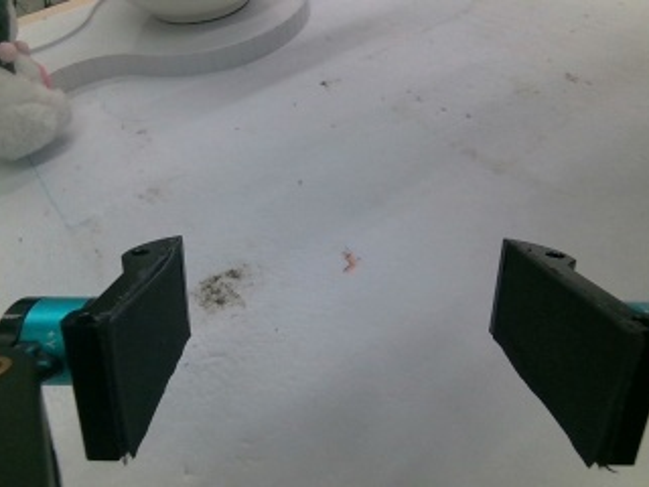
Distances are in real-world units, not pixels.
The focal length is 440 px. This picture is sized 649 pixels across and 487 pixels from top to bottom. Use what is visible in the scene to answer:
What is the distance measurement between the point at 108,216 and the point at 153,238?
1.23 inches

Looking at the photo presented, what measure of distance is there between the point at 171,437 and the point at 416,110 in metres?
0.21

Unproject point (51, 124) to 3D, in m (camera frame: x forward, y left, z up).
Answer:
(0.228, 0.148, 0.065)

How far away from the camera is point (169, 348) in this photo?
0.290ft

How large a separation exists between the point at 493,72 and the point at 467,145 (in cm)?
8.8

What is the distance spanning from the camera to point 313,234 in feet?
0.65

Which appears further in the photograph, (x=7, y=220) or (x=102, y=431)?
(x=7, y=220)

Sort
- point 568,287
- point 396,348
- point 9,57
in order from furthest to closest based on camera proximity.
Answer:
point 9,57, point 396,348, point 568,287

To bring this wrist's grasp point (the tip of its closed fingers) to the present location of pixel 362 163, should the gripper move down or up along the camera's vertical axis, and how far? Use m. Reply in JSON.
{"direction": "up", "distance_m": 0.048}

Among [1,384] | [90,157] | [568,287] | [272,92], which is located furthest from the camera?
[272,92]

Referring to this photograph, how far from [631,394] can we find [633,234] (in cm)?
15.3

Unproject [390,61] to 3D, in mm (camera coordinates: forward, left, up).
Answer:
(308, -45, 126)

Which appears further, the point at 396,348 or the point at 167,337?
the point at 396,348

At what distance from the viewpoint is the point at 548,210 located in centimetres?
20.5

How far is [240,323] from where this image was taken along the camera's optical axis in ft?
0.55

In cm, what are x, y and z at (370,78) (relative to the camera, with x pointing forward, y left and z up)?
(29.2, -3.0, 10.9)

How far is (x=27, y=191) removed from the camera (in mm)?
223

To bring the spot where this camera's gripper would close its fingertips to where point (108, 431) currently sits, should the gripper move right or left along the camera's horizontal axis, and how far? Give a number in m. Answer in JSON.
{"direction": "left", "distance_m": 0.038}

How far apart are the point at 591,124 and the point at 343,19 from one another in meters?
0.21

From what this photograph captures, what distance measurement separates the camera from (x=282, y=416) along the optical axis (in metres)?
0.14

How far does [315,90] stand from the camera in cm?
28.2

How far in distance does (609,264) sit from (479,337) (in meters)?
0.07

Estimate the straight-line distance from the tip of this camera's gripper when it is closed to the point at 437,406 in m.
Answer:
0.07

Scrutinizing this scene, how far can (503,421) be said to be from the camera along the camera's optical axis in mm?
143

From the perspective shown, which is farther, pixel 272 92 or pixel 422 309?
pixel 272 92

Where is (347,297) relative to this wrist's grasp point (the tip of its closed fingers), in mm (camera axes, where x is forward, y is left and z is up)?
(62, -6, -15)

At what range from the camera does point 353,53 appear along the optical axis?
1.046 feet
